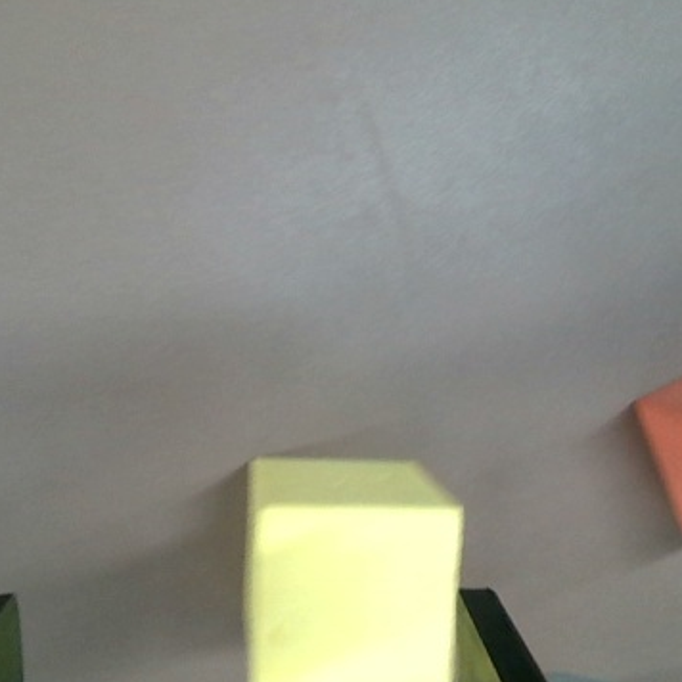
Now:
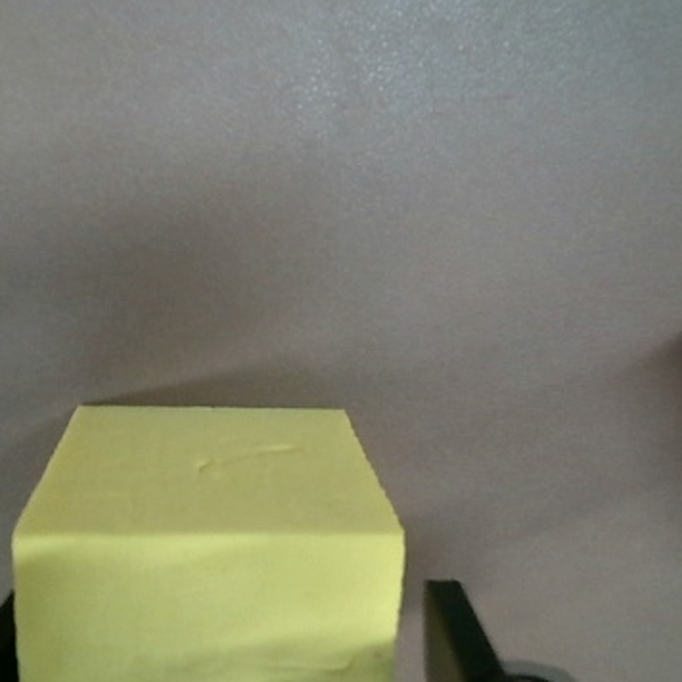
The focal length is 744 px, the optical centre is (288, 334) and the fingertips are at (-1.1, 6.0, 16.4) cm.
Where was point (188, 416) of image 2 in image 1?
[324, 463]
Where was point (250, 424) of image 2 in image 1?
[358, 467]
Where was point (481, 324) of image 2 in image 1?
[492, 409]
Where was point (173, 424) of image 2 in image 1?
[316, 466]
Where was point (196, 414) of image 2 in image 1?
[328, 462]
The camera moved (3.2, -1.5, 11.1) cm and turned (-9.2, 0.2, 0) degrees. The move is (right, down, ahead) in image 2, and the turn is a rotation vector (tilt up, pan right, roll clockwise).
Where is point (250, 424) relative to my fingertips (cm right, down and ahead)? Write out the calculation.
In image 1: (358, 467)
Lens distortion: small
With the camera's turn undone = (358, 467) rotated by (9.2, -0.2, 0) degrees = (354, 346)
Disparity in x = 354 - 250 = 104 px
Pixels from centre = 354 - 288 = 66 px
Depth = (focal length × move right - pixels from centre × move ahead) / disparity = (744 × 3.2 - 66 × 11.1) / 104 = (2380.8 - 732.6) / 104 = 1648.2 / 104 = 15.8 cm
Right of the camera = (x - centre x) × depth / focal length = (250 - 288) × 15.8 / 744 = -0.8 cm
Down from the camera = (y - centre y) × depth / focal length = (424 - 334) × 15.8 / 744 = 1.9 cm
Offset = (right, down, depth) - fingertips = (-0.8, 1.9, 15.8) - (-1.1, 6.0, 16.4) = (0.3, -4.1, -0.6) cm
If I closed now, would that point be between the fingertips? no
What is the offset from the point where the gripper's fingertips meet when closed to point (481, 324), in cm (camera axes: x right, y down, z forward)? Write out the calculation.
In image 1: (492, 409)
Lens distortion: small
With the camera's turn undone = (492, 409) rotated by (9.2, -0.2, 0) degrees = (489, 289)
Disparity in y = 289 - 324 = -35 px
Pixels from centre = 289 - 334 = -45 px
Depth = (focal length × move down - pixels from centre × move ahead) / disparity = (744 × (-1.5) - (-45) × 11.1) / (-35) = (-1116 - (-499.5)) / (-35) = -616.5 / (-35) = 17.6 cm
Right of the camera = (x - centre x) × depth / focal length = (481 - 288) × 17.6 / 744 = 4.6 cm
Down from the camera = (y - centre y) × depth / focal length = (324 - 334) × 17.6 / 744 = -0.2 cm
Offset = (right, down, depth) - fingertips = (4.6, -0.2, 17.6) - (-1.1, 6.0, 16.4) = (5.7, -6.2, 1.2) cm
If I closed now, would that point be between the fingertips? no
